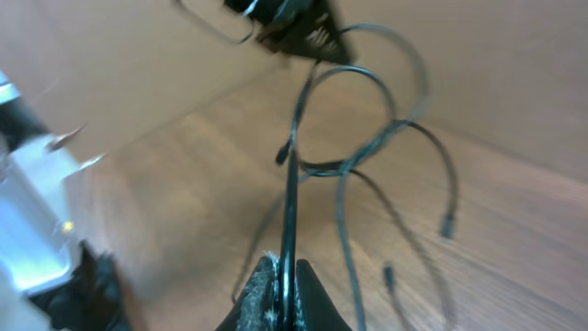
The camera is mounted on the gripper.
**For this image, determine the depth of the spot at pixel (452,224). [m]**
0.510 metres

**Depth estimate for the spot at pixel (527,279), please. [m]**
0.422 metres

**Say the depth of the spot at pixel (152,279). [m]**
0.539 metres

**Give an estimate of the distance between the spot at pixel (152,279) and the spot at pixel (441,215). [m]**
0.532 metres

